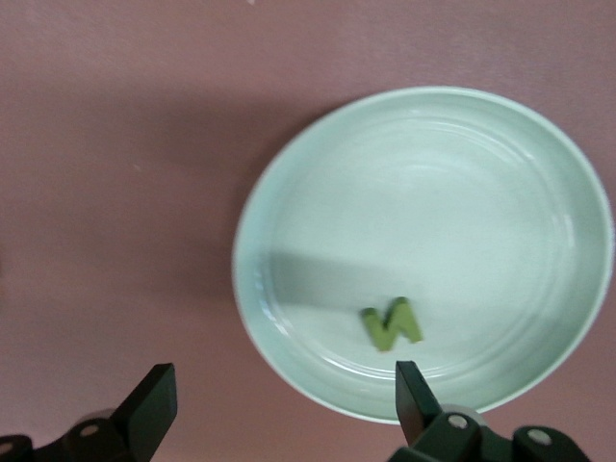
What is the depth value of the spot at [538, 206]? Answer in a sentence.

It's 7.9 inches away.

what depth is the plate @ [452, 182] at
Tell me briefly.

Roughly 7.9 inches from the viewpoint.

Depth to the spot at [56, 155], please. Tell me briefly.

8.4 inches, roughly.

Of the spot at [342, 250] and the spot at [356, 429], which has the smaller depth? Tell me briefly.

Going with the spot at [342, 250].

